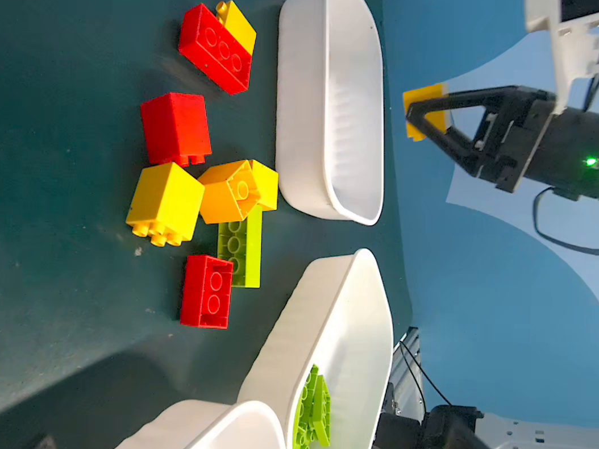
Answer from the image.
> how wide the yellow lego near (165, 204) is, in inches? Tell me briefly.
In reality, the yellow lego near (165, 204) is 1.7 inches wide.
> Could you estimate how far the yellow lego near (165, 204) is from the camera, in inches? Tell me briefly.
The yellow lego near (165, 204) sits 9.2 inches from the camera.
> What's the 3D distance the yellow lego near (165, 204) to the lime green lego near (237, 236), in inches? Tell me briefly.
From the yellow lego near (165, 204) to the lime green lego near (237, 236) it is 3.3 inches.
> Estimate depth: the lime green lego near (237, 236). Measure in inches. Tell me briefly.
The lime green lego near (237, 236) lies at roughly 12.0 inches from the camera.
